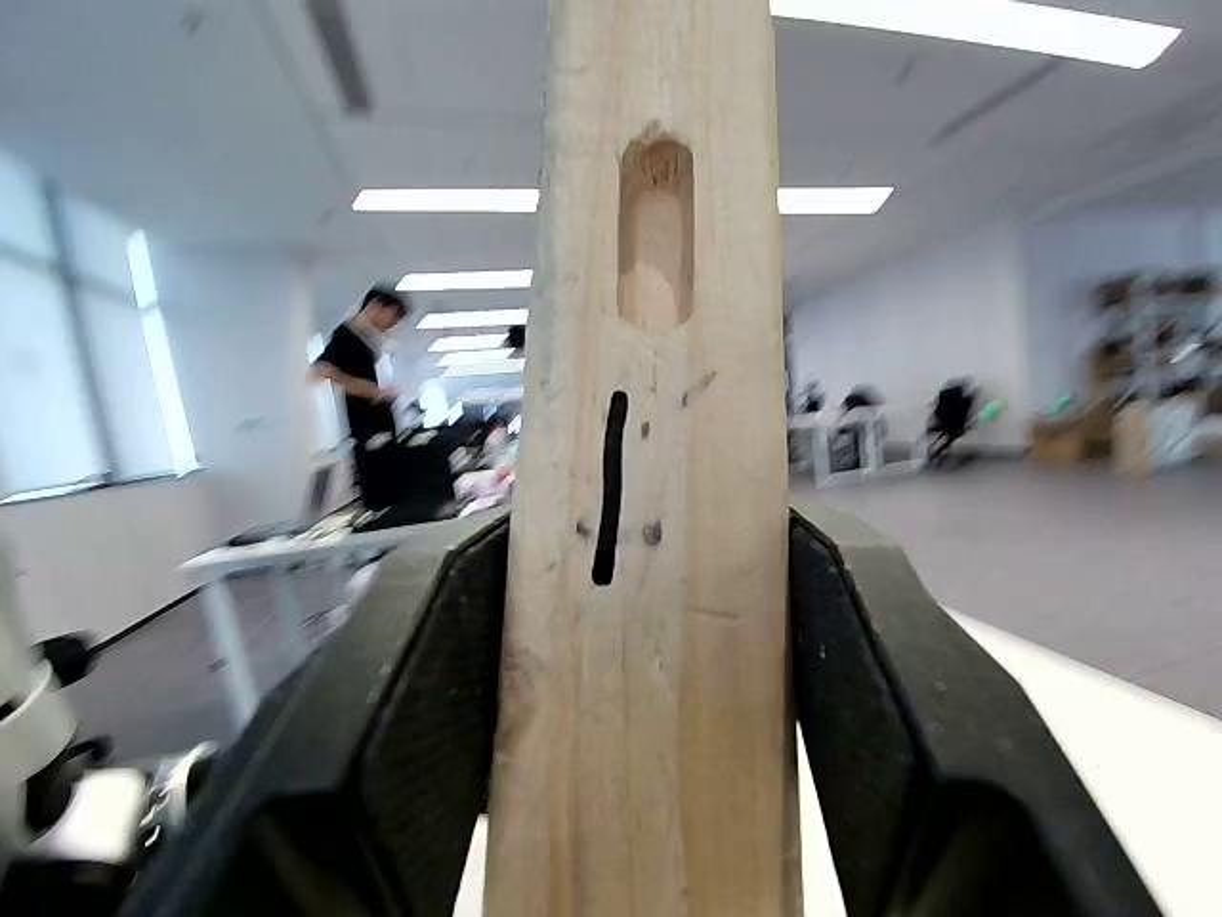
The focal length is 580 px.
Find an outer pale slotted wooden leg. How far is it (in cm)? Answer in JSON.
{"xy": [642, 801], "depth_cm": 7.4}
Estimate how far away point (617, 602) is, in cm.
7.8
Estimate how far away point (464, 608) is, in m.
0.072
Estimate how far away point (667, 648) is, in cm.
7.7
